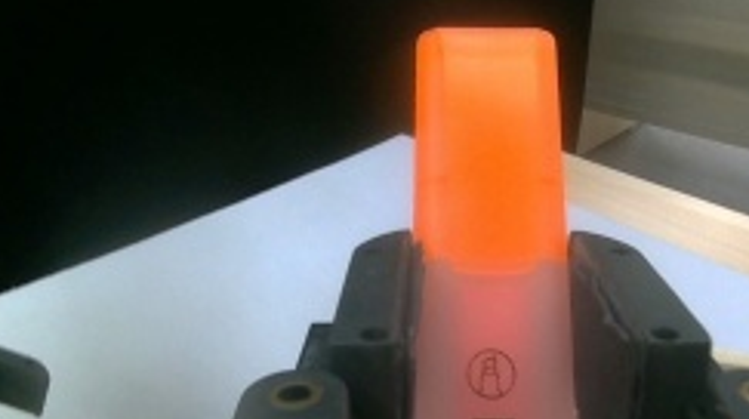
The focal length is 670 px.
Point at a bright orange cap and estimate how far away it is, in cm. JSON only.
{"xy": [488, 189], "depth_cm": 8.5}
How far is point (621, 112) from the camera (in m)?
1.686
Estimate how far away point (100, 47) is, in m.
0.737
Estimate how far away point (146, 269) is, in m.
0.455
